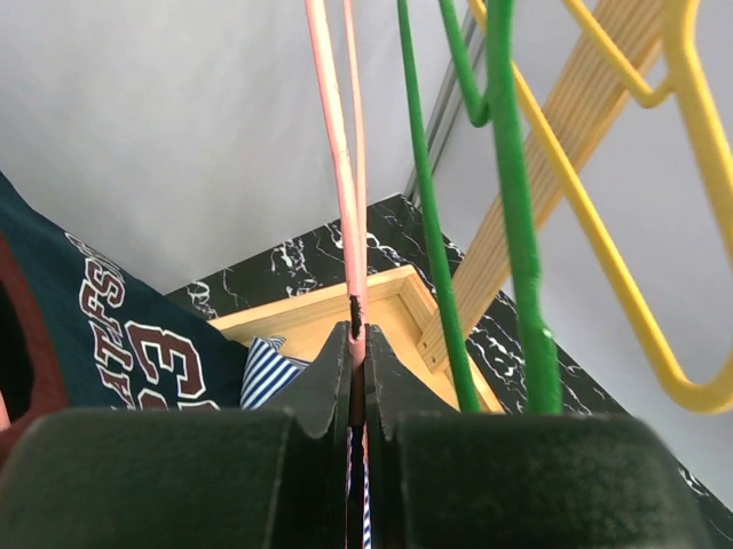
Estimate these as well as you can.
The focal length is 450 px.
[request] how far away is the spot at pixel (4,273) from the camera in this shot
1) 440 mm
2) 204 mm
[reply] 2)
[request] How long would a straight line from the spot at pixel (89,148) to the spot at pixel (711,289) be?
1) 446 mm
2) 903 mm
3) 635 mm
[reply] 3)
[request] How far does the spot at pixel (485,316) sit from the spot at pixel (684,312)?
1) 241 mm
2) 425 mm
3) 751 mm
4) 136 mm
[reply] 1)
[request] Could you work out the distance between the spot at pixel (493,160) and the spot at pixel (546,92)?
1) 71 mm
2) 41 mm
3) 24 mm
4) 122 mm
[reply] 4)
